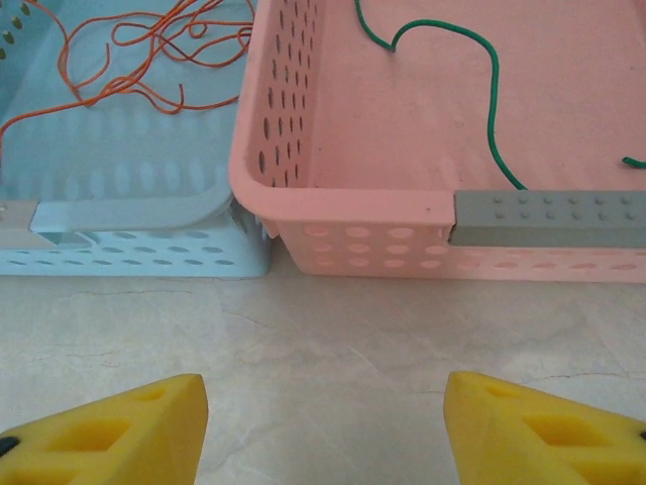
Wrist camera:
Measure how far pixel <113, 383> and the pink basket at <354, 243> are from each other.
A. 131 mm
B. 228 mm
A.
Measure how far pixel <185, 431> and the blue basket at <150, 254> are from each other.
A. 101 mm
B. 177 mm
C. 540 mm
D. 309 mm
A.
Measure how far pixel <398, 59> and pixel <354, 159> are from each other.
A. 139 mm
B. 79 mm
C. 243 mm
B.
